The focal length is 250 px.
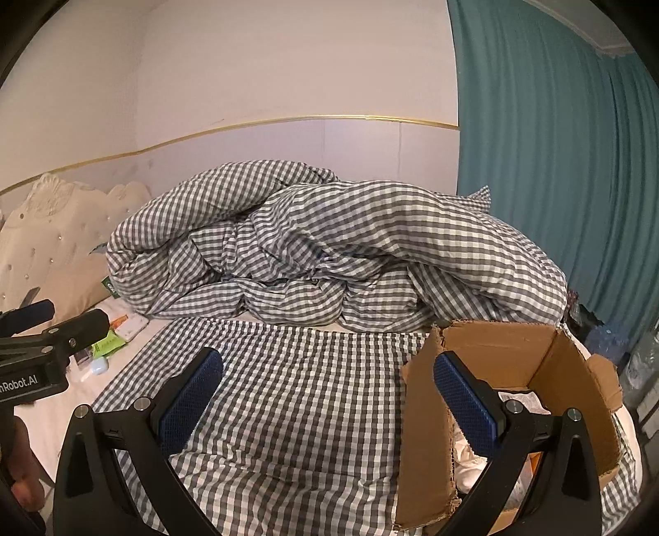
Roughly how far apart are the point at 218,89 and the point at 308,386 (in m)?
1.58

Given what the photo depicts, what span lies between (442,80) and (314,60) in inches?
27.02

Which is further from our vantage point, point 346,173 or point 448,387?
point 346,173

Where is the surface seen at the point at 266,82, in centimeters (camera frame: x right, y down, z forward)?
(-34.8, -106.6, 107.1)

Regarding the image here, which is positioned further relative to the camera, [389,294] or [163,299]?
[163,299]

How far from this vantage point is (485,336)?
1.118 feet

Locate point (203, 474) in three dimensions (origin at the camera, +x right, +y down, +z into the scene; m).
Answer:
(-0.181, 0.283, 0.249)

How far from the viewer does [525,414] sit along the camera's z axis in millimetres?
58

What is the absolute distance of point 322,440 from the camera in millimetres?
331

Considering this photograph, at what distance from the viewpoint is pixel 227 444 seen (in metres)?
0.31

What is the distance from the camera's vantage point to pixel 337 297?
0.58 meters

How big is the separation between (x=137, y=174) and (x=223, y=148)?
76.1 cm

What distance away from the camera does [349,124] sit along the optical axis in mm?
1153

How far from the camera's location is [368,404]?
1.295 feet

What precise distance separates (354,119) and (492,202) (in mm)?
946

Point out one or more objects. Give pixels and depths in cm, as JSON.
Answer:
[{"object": "box", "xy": [511, 371], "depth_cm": 35.1}]

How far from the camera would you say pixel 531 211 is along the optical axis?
1.26 m

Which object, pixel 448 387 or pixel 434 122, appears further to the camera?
pixel 434 122
